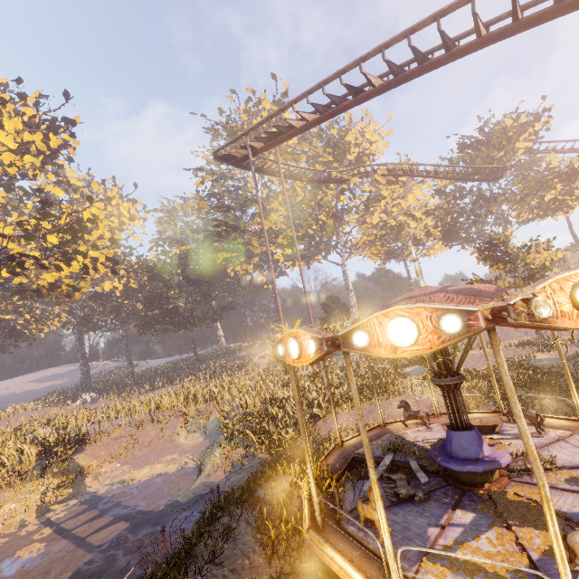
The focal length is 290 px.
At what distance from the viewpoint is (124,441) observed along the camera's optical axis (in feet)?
59.7

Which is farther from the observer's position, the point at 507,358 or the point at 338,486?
the point at 507,358

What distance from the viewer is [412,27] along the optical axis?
9.44 m

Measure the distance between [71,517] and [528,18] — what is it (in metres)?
23.7

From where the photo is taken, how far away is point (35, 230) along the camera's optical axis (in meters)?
21.9

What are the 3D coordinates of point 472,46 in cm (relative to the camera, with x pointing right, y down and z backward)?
(589, -781, -930)

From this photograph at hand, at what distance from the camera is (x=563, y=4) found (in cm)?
785

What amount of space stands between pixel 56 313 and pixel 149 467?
38580 millimetres

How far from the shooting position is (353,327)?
4102 mm

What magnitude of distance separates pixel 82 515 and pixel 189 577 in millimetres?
8963

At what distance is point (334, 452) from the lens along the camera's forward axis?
8.88 m

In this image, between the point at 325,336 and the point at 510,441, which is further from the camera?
the point at 510,441

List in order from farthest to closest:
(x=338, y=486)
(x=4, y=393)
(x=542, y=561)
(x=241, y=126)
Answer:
1. (x=4, y=393)
2. (x=241, y=126)
3. (x=338, y=486)
4. (x=542, y=561)

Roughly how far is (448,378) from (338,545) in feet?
13.1

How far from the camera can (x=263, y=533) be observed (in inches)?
281

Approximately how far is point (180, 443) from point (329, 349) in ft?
57.9

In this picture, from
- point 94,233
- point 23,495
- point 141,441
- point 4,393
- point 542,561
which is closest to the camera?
point 542,561

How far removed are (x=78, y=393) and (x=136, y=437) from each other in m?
37.5

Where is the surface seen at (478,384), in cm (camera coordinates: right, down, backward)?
(859, 431, -1319)

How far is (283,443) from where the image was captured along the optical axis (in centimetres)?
1258

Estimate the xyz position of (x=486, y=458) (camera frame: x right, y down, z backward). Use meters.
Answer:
(4.18, 3.58, -6.14)

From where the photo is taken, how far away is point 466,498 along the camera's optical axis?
228 inches

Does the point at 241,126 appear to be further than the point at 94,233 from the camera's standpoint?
Yes
